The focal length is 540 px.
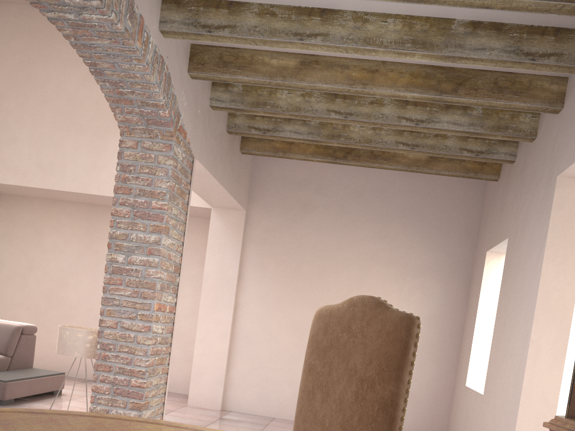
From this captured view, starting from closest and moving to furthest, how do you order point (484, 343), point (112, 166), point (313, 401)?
point (313, 401), point (484, 343), point (112, 166)

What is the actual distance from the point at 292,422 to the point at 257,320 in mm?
1204

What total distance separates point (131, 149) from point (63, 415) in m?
2.76

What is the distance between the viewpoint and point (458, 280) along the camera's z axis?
5753 millimetres

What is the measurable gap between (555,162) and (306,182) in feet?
9.75

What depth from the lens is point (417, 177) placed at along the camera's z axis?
6048 millimetres

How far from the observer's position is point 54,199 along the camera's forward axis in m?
7.23

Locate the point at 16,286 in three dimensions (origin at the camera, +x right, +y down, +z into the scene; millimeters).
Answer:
(-3546, 927, 7155)

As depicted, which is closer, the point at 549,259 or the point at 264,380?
the point at 549,259

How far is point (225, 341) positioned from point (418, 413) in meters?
2.28

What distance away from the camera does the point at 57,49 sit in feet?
22.7

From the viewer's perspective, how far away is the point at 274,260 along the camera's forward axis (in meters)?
6.07

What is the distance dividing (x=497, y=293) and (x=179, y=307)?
381 centimetres

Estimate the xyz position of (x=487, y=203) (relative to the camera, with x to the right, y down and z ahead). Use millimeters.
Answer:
(2039, -115, 5638)

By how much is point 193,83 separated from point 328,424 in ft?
9.89

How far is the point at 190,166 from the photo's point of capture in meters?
4.30

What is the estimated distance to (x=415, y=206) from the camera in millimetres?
5982

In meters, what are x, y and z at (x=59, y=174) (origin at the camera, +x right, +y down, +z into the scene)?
(-2.61, -0.44, 6.61)

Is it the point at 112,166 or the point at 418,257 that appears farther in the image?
the point at 112,166

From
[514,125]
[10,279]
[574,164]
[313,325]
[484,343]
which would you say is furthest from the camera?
[10,279]

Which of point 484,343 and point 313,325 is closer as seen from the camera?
point 313,325

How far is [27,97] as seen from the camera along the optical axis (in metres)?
6.85

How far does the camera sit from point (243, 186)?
5.97 meters
